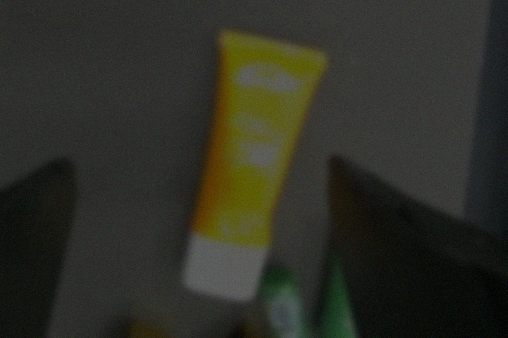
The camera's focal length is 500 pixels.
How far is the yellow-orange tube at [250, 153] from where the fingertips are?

6.4 cm

